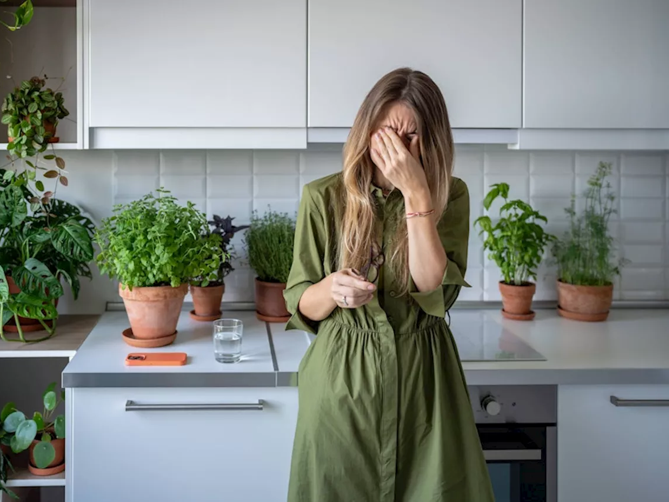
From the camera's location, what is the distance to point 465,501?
1.48m

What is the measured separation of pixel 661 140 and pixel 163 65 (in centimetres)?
146

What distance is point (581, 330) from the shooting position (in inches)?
84.9

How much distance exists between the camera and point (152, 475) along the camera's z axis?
1.75 meters

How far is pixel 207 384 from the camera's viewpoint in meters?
1.72

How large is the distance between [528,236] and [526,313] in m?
0.25

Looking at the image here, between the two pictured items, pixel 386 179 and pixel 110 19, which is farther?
pixel 110 19

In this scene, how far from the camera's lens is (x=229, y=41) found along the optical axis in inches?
77.8

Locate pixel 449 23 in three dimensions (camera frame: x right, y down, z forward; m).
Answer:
(0.33, -0.64, 2.00)

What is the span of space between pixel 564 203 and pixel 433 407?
124 centimetres

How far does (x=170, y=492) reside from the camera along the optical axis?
1.76m

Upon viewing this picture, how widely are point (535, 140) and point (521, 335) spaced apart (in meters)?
0.57

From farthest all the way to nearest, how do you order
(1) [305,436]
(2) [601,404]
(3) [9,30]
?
(3) [9,30], (2) [601,404], (1) [305,436]

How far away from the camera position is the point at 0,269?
185cm

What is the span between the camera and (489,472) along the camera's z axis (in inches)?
69.9

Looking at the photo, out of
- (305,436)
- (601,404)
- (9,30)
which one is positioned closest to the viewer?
(305,436)

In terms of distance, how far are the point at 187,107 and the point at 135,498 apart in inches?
41.0

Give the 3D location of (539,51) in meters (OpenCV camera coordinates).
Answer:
(0.58, -0.57, 2.03)

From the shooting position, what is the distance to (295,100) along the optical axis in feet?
6.55

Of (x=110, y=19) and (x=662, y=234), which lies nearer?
(x=110, y=19)

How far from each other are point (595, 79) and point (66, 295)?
1.80 metres

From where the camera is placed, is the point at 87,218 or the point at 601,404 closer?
the point at 601,404

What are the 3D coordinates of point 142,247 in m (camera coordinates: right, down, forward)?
(-0.51, -0.01, 1.86)
